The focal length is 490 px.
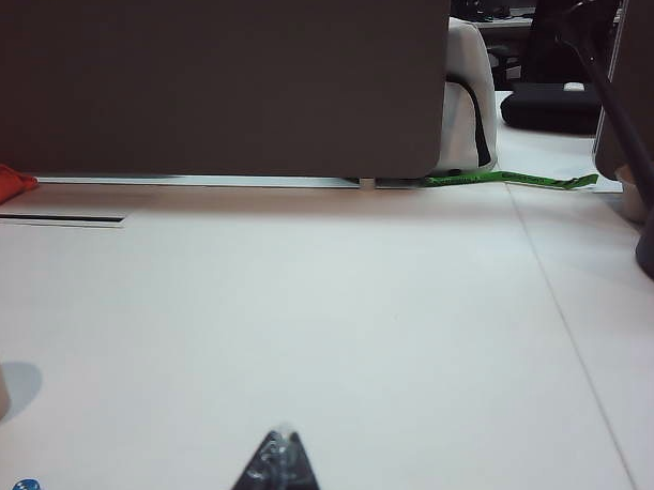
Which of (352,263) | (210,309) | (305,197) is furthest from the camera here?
(305,197)

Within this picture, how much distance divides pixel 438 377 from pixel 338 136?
0.40 metres

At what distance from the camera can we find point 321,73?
637 mm

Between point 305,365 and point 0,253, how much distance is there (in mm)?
438

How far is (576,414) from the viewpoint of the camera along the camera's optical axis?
33.4cm

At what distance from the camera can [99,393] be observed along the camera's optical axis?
374mm

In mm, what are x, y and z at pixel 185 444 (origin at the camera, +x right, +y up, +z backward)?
(-94, -133, -327)

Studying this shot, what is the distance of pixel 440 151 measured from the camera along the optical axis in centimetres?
71.0

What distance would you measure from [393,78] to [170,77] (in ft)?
1.00

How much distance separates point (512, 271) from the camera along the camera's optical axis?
1.646 ft

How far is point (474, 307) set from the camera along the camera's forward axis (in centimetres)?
44.9

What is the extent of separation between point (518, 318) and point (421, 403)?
0.14 metres

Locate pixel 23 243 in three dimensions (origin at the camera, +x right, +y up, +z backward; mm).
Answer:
(-381, 2, -615)

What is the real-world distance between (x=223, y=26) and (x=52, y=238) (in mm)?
347

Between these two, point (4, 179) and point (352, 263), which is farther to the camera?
point (4, 179)

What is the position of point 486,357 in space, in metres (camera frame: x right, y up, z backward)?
(0.127, -0.090, -0.388)

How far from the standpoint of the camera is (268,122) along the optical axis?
682 mm

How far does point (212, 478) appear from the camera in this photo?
30.3cm

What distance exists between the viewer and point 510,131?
96.8cm

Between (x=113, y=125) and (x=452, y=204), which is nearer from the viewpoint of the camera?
(x=452, y=204)

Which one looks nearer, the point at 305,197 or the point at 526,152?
the point at 305,197

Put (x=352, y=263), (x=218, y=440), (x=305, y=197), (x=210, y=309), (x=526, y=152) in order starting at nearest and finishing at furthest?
(x=218, y=440) → (x=210, y=309) → (x=352, y=263) → (x=305, y=197) → (x=526, y=152)

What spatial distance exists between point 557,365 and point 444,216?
0.922 feet
